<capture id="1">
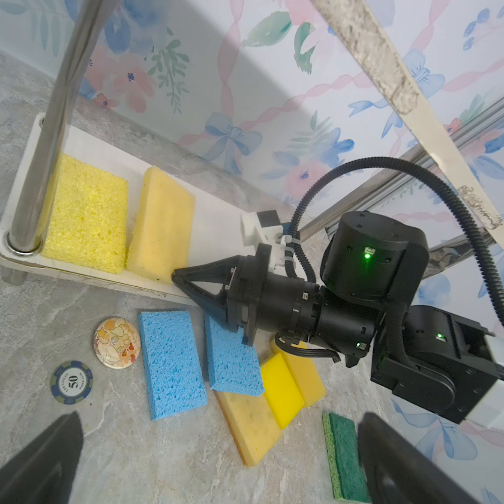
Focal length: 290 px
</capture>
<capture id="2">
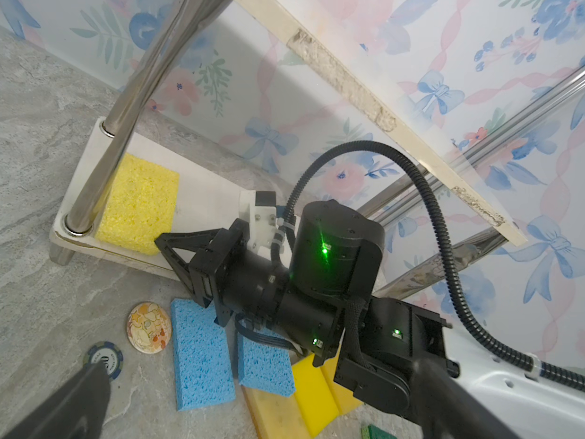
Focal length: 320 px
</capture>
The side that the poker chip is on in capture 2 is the left.
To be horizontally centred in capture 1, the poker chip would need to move right.
